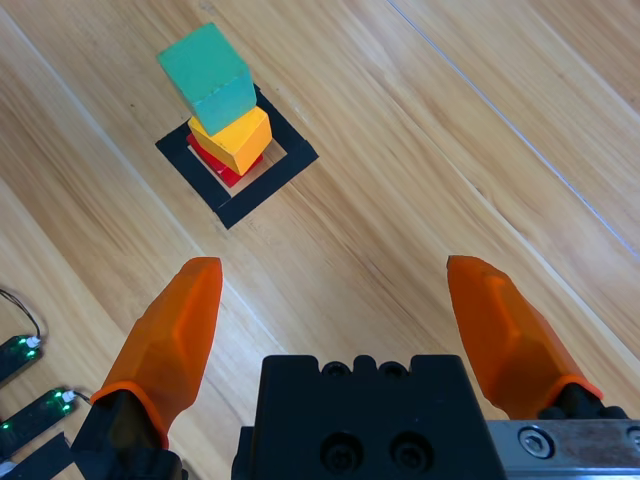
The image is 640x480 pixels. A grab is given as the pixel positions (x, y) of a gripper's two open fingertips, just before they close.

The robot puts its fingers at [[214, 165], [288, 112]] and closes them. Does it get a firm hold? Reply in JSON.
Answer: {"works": false, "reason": "misses"}

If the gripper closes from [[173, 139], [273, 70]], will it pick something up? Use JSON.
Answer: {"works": true}

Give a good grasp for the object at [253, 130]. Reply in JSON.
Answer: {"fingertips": [[181, 130], [261, 75]]}

